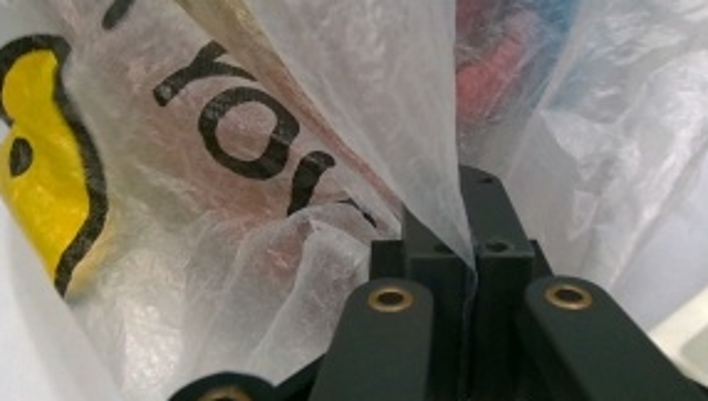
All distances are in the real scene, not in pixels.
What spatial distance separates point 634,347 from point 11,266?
22.6 centimetres

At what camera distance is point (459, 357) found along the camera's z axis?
0.081m

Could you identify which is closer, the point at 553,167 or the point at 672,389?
the point at 672,389

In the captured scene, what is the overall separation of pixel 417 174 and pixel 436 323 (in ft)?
0.086

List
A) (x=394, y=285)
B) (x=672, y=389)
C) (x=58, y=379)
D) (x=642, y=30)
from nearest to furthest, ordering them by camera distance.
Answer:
(x=672, y=389) → (x=394, y=285) → (x=642, y=30) → (x=58, y=379)

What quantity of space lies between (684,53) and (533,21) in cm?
4.2

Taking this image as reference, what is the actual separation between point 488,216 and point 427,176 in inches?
0.51

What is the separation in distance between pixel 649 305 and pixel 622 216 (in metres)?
0.043

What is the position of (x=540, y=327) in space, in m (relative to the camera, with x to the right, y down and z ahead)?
(0.023, 0.015, 0.064)

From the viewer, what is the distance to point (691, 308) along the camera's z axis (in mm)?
89

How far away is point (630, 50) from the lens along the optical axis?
5.52 inches

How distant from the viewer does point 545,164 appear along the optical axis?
149mm

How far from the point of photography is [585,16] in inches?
5.63

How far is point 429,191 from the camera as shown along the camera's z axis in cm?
9.1

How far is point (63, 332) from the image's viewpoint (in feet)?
0.646

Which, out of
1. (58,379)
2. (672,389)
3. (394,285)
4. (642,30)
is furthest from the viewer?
(58,379)

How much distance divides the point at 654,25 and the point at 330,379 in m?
0.135

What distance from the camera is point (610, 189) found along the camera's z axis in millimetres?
148

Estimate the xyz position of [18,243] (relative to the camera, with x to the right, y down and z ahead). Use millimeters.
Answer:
(-130, 17, 223)

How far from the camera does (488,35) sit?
15.1cm

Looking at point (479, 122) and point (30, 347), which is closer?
point (479, 122)

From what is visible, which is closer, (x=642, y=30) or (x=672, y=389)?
(x=672, y=389)

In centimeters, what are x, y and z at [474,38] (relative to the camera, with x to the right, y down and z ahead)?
(3.5, -4.7, 15.1)
